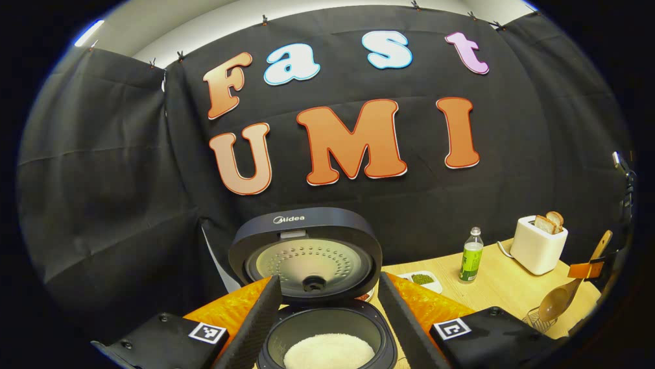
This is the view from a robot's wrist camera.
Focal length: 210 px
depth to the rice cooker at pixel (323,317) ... 32.7 cm
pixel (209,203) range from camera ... 94.5 cm
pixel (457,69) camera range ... 59.0 cm
